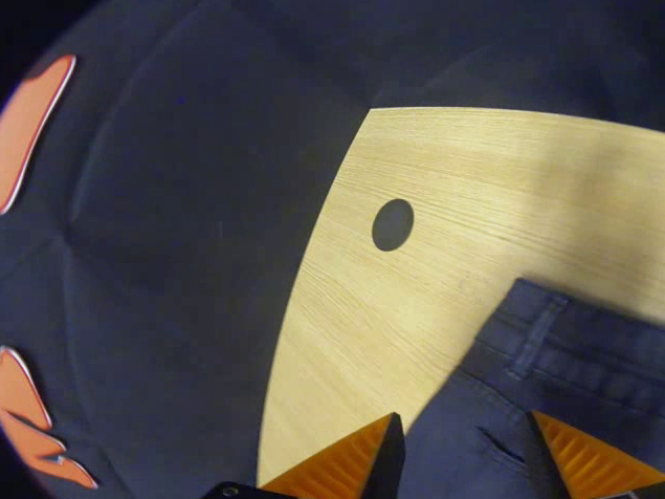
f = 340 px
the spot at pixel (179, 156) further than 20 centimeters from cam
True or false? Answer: true
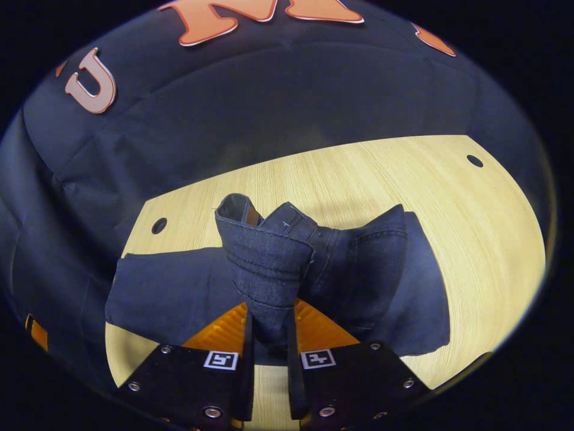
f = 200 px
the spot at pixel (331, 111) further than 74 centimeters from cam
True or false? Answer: false
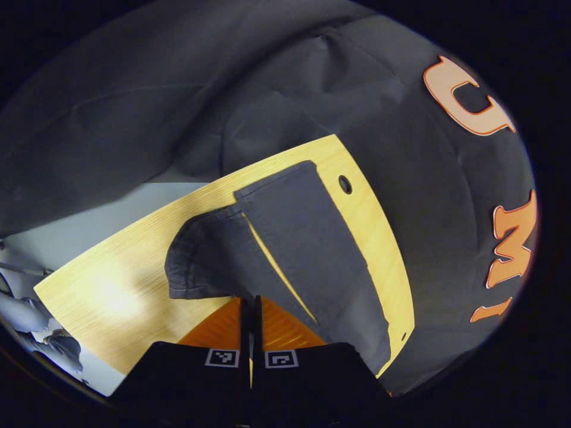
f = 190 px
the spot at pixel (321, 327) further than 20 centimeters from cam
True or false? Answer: true
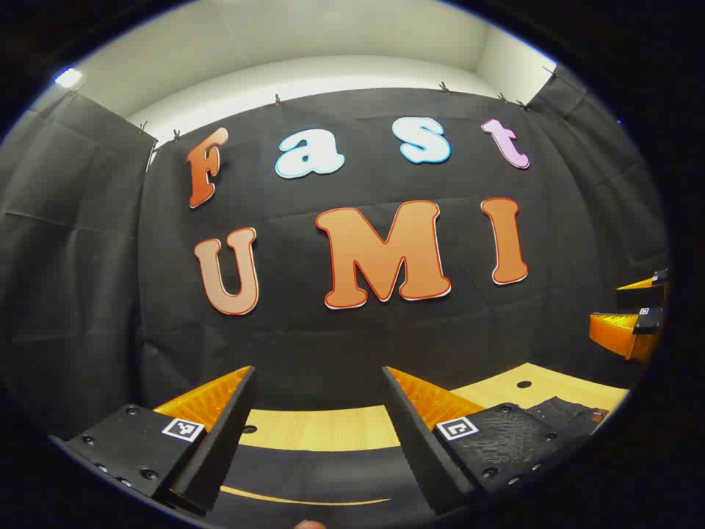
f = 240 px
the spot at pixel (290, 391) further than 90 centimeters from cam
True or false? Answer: false
